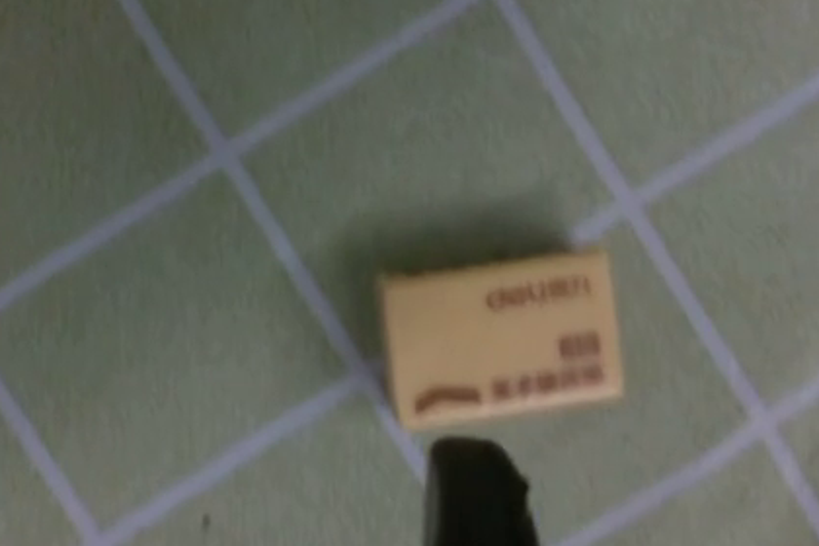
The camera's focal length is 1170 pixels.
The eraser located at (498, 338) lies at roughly 18.7 cm from the camera.
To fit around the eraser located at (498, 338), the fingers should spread 2.4 cm.
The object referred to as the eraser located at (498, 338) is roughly 3.7 cm long.
